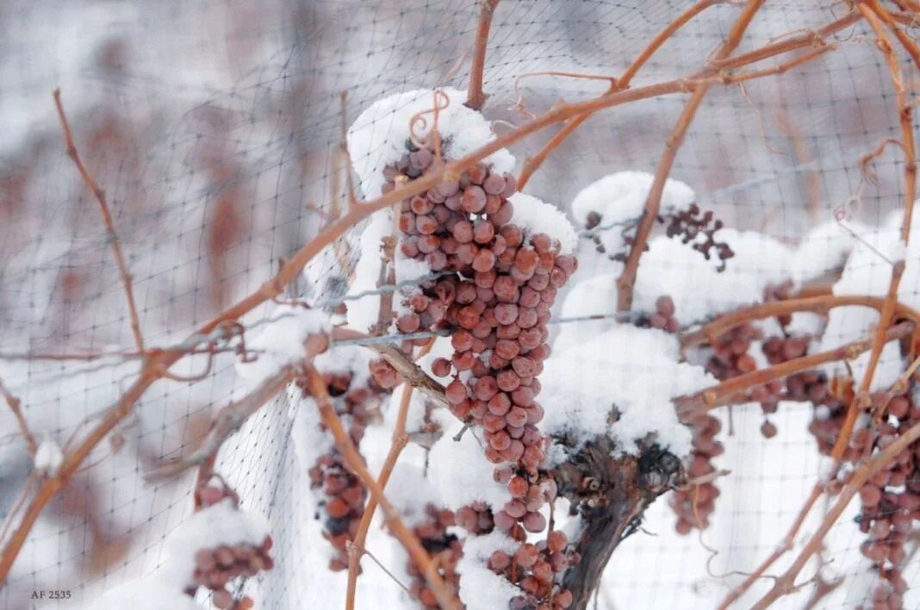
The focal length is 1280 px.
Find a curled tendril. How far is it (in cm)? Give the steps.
Location: (423, 121)
Opposite edges: (414, 146), (444, 91)
Size in the image = sqrt((444 - 414)**2 + (146 - 91)**2) = 63 px
Real size ~ 3.7 cm
Depth = focal length * real size / size in the image = 1280 * 3.7 / 63 = 75.2 cm
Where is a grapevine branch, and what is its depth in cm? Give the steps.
Location: (106, 220)
Opposite edges: (54, 90), (143, 351)
Size in the image = sqrt((143 - 54)**2 + (351 - 90)**2) = 276 px
Real size ~ 16.2 cm
Depth = focal length * real size / size in the image = 1280 * 16.2 / 276 = 75.1 cm
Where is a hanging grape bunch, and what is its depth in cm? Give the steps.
Location: (335, 470)
Opposite edges: (333, 569), (351, 375)
Size in the image = sqrt((351 - 333)**2 + (569 - 375)**2) = 195 px
Real size ~ 14.6 cm
Depth = focal length * real size / size in the image = 1280 * 14.6 / 195 = 95.8 cm
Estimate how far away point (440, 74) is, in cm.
93.8
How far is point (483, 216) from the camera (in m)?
0.75
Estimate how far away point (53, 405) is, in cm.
104.9
